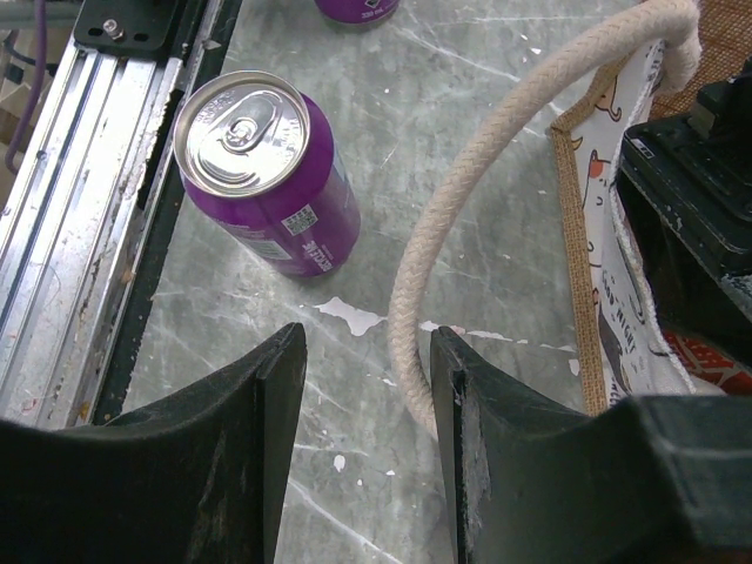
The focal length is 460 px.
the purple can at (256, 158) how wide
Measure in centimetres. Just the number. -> 6.1
